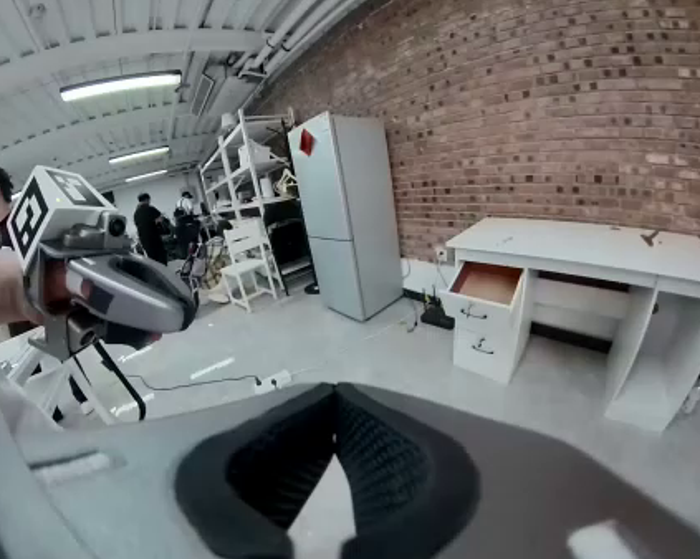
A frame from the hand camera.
Q: Give the pixel coordinates of any drawer.
A: (489, 281)
